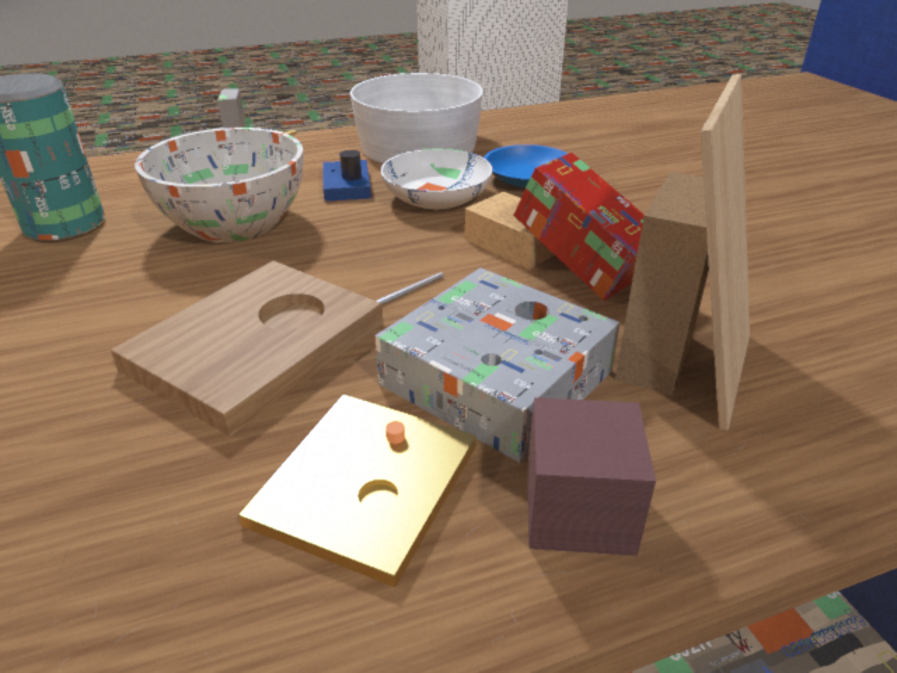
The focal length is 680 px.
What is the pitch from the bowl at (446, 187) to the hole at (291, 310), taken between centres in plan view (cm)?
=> 24
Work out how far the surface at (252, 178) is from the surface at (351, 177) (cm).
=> 14
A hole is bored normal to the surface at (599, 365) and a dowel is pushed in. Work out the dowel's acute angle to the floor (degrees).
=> 0
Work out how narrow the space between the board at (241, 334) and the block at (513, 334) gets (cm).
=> 4
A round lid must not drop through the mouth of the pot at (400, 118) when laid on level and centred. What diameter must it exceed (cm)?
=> 14
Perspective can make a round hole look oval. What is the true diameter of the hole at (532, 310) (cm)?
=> 2
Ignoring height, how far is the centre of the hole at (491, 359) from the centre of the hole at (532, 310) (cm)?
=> 6
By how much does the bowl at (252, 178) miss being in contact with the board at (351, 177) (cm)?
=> 3
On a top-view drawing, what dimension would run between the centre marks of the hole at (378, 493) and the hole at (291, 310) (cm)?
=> 17
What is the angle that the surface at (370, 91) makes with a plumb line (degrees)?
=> 5
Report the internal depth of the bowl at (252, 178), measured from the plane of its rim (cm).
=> 6
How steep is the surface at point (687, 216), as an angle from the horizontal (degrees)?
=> 1
